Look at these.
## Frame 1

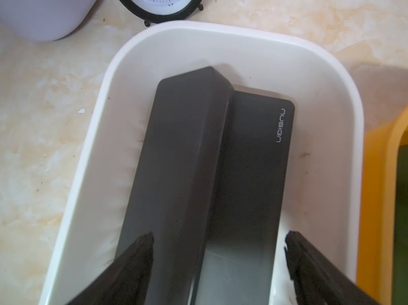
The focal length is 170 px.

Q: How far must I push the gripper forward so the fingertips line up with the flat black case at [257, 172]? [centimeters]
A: Around 5.1 centimeters
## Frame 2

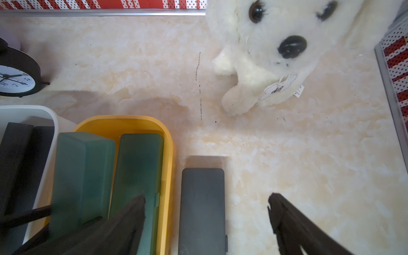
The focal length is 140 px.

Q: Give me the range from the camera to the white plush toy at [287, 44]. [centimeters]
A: Around 11.2 centimeters
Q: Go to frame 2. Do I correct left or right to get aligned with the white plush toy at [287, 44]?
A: Right
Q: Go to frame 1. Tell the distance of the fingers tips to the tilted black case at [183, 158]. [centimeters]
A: Around 5.5 centimeters
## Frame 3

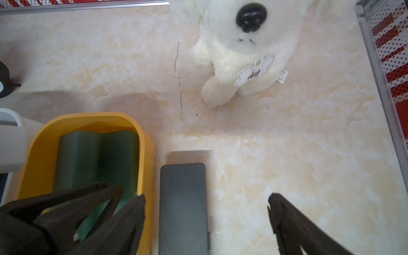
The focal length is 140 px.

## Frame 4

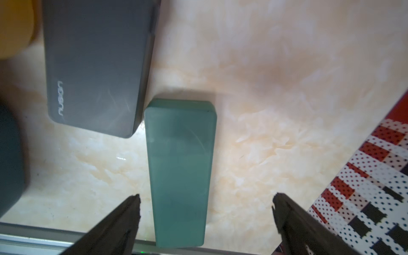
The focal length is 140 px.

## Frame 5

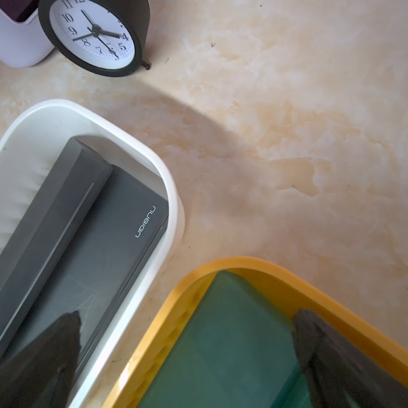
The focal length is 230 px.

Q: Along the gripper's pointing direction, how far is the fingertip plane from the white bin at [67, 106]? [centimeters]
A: Around 12.1 centimeters
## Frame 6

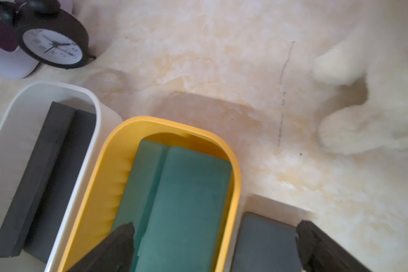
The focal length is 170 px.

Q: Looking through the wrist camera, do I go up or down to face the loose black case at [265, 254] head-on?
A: Down
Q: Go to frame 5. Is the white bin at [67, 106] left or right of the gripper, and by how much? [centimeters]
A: 9.0 centimeters left
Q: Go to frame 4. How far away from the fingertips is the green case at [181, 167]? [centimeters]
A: Around 6.4 centimeters
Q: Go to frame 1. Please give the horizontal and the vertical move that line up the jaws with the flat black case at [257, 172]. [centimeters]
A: 3.0 centimeters right, then 1.3 centimeters up
